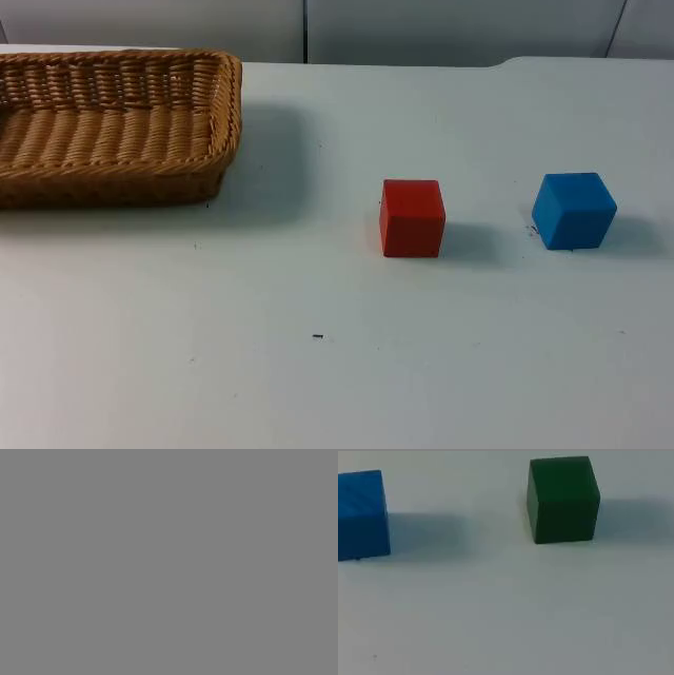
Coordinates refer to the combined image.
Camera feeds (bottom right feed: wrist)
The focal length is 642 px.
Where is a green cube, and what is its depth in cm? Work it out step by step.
Location: (562, 499)
Edge pixels: (560, 458), (566, 541)
Apparent size = sqrt((566 - 560)^2 + (541 - 458)^2) = 83 px
Real size ≈ 6.8 cm
Distance from the camera = focal length * real size / apparent size = 642 * 6.8 / 83 = 52.6 cm
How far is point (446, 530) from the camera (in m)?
0.542
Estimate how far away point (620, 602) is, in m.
0.489
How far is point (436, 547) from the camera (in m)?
0.530
